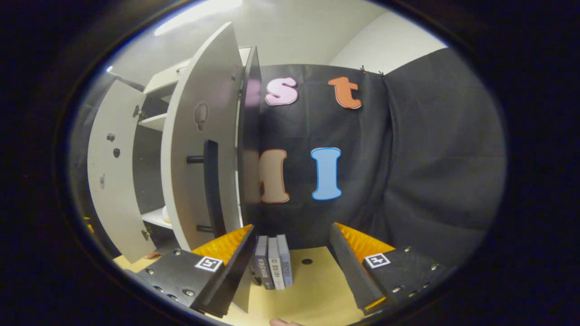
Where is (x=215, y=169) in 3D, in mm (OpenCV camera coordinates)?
(-90, 4, 156)

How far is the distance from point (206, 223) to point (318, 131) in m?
0.69

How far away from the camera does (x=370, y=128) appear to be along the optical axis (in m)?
0.73

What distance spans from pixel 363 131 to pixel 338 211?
53.1cm

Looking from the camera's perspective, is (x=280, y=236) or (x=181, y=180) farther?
(x=280, y=236)

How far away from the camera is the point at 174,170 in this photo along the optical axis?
0.11 m

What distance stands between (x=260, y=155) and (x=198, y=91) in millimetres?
582

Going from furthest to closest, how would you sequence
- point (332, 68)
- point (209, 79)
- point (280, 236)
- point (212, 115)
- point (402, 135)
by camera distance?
1. point (332, 68)
2. point (402, 135)
3. point (280, 236)
4. point (212, 115)
5. point (209, 79)

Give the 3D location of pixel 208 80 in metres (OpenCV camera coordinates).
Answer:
(-0.133, -0.156, 0.165)

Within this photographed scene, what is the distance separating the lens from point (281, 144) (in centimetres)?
73.4

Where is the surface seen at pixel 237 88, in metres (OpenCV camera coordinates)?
(-0.155, -0.256, 0.345)

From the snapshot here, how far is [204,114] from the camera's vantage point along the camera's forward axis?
0.586ft

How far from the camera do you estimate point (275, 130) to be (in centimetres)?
73.3

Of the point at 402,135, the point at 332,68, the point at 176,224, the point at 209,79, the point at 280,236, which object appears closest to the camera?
the point at 176,224

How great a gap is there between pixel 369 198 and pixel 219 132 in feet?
2.73

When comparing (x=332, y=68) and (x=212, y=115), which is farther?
(x=332, y=68)

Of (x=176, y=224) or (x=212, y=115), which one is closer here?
(x=176, y=224)

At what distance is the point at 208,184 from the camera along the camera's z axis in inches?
5.68

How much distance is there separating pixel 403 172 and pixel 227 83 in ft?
2.90

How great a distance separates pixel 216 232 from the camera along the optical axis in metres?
0.14

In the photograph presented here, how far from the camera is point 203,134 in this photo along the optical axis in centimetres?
18.4

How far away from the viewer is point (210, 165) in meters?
0.15

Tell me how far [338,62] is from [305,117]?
1.52 m
